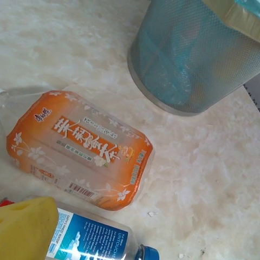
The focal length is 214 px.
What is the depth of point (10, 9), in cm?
34.4
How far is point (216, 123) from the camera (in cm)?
48.0
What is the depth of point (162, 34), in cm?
33.5
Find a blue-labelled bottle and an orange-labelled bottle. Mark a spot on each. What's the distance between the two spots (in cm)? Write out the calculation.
Blue-labelled bottle: at (91, 241), depth ≈ 20.7 cm
Orange-labelled bottle: at (80, 148), depth ≈ 22.2 cm
Gap across the image ≈ 9.1 cm
Depth gap = 22.2 − 20.7 = 1.5 cm
Total distance = √(gap across the image² + depth gap²) = √(9.1² + 1.5²) = 9.2 cm
